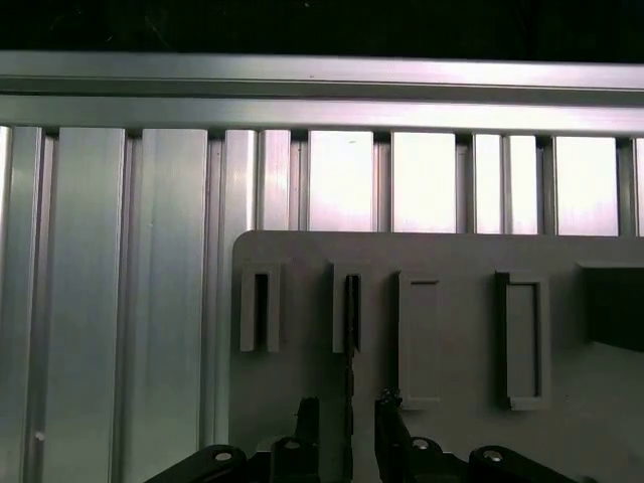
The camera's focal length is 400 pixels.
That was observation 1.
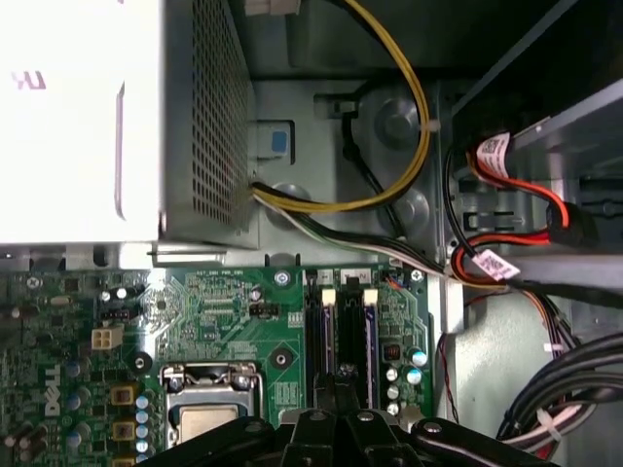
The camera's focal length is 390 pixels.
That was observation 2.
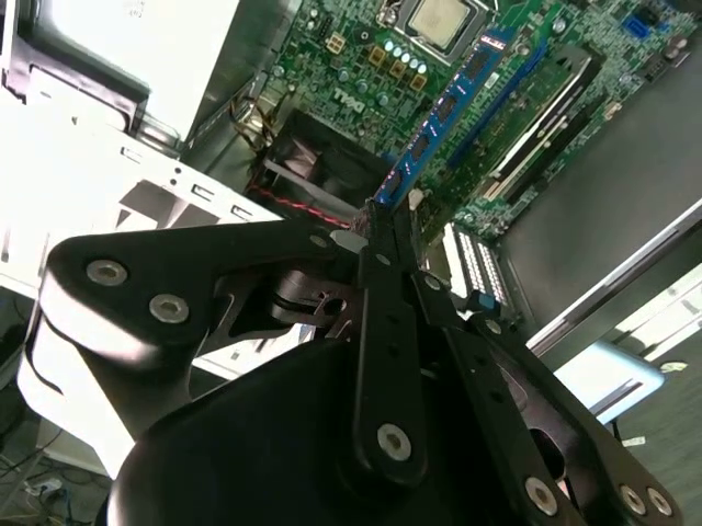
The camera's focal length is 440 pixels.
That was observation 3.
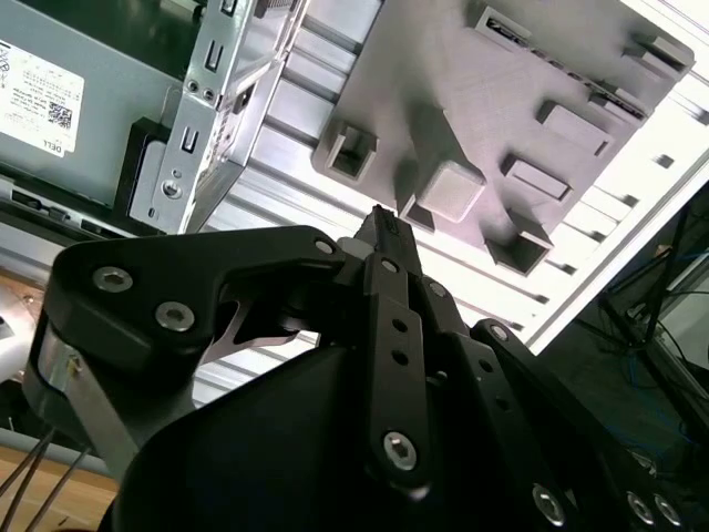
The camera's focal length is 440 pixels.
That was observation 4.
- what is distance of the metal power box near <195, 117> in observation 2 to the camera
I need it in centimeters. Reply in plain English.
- Somewhere near 9 cm.
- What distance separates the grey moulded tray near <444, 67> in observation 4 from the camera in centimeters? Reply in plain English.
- Approximately 32 cm.
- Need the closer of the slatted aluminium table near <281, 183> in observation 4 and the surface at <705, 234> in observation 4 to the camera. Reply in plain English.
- The slatted aluminium table near <281, 183> in observation 4 is closer to the camera.
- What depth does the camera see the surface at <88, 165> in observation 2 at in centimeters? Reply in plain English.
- Around 7 cm.
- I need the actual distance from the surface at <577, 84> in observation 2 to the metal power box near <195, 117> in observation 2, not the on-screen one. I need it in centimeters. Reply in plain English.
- 12 cm
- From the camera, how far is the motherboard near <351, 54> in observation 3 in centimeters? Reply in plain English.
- 32 cm.
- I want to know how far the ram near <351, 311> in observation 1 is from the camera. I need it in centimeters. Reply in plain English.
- Its depth is about 16 cm.
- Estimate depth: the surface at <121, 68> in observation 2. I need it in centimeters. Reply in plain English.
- The depth is 7 cm.
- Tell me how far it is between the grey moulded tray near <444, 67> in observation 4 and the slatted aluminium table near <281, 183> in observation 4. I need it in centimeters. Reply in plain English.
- Roughly 16 cm in a straight line.
